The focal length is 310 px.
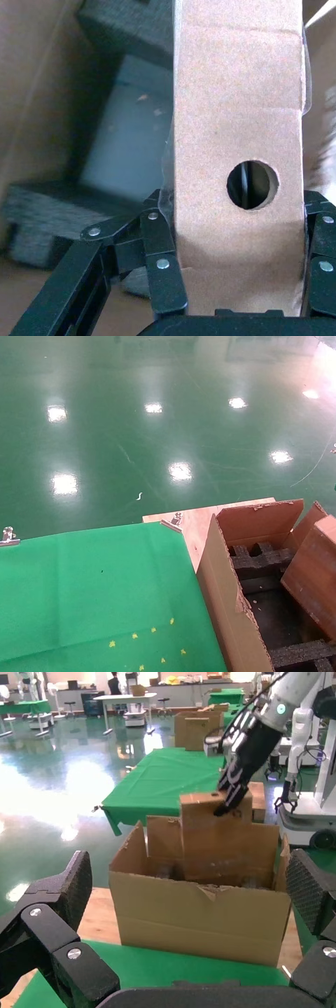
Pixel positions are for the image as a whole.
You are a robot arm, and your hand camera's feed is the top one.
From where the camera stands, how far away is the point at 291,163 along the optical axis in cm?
11.4

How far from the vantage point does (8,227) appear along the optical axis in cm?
37.0

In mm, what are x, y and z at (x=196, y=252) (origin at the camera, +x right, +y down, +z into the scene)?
(11, 32, 115)

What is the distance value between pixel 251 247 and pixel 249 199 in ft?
0.067

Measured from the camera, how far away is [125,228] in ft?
0.391

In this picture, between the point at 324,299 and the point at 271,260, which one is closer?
the point at 324,299

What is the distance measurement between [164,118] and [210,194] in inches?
13.96

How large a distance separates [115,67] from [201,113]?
37.1cm

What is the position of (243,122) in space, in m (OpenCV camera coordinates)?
(0.029, -0.018, 0.115)

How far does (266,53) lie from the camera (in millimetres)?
115

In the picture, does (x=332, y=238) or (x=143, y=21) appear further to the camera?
(x=143, y=21)

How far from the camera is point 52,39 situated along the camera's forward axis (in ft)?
1.119

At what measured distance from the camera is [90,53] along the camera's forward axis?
0.429 meters

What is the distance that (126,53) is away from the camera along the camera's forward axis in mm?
433

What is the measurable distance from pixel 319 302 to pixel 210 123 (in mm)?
70

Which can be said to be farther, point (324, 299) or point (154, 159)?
point (154, 159)

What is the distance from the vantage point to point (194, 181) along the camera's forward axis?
115 millimetres

